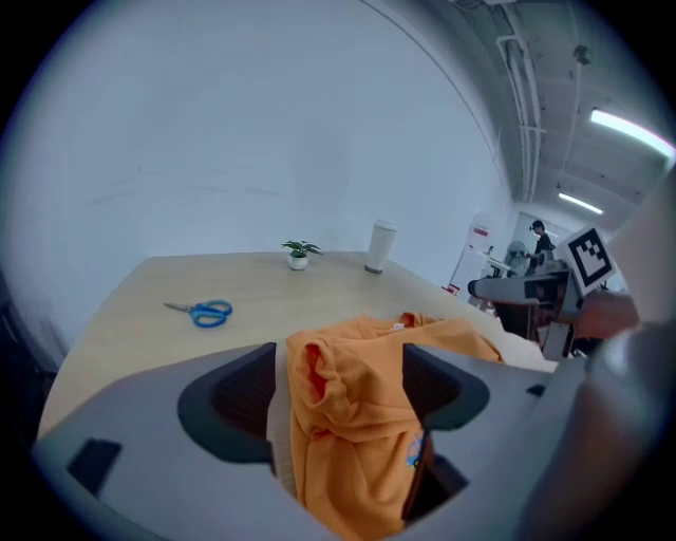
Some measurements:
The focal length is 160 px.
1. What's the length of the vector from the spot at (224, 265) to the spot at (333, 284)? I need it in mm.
325 millimeters
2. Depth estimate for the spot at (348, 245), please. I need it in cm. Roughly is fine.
75 centimeters
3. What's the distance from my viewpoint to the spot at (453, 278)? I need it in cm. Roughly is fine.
179 centimeters
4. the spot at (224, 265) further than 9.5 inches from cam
Yes
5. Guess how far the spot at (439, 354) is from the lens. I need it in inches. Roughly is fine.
3 inches
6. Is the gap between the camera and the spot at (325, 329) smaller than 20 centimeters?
No
